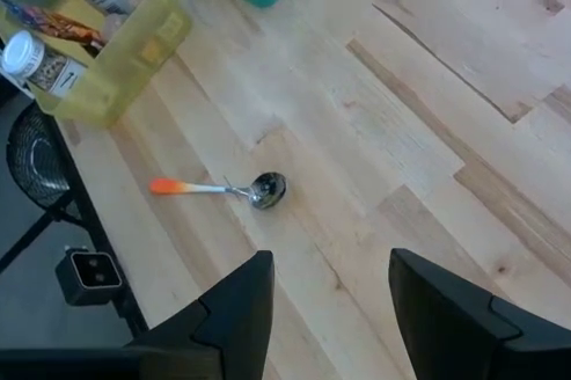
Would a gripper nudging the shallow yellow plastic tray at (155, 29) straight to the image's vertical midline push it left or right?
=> right
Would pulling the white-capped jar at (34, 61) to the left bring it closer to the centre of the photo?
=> no
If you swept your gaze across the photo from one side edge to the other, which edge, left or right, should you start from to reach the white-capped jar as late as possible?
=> right
